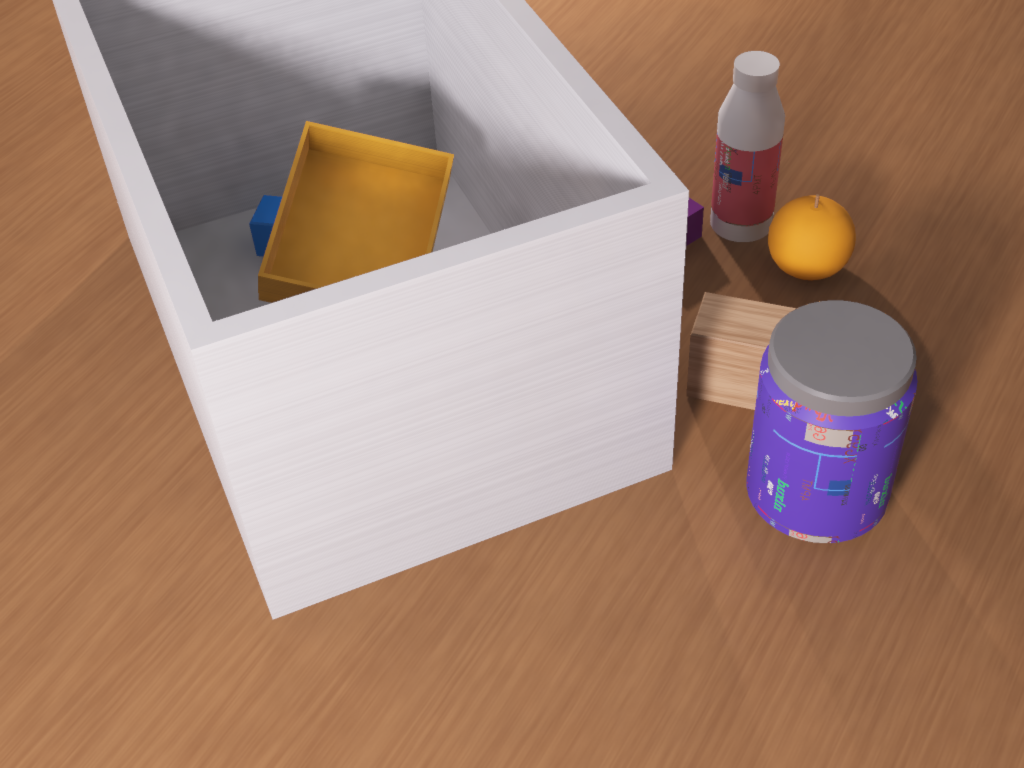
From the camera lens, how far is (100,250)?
1027mm

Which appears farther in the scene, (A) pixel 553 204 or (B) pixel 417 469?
(A) pixel 553 204

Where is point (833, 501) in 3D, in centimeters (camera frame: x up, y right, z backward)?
(-6.7, 18.2, -77.5)

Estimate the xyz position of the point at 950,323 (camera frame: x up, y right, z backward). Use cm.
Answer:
(4.1, 29.9, -93.3)

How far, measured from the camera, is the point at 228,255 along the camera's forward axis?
1012 mm

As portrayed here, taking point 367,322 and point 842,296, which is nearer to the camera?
point 367,322

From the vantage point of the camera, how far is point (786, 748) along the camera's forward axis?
72.0 centimetres

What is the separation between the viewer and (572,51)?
1.183 m

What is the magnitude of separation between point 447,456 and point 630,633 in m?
0.145

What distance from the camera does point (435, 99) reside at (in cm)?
103.8

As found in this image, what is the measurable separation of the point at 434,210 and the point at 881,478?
0.330 meters

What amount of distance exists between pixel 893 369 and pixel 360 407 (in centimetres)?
28.4

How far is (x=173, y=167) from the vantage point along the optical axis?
3.266 ft

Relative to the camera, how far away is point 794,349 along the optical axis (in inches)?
29.38

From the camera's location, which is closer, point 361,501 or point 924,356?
point 361,501

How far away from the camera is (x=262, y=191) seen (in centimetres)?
104.1

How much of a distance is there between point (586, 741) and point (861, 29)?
0.726 metres
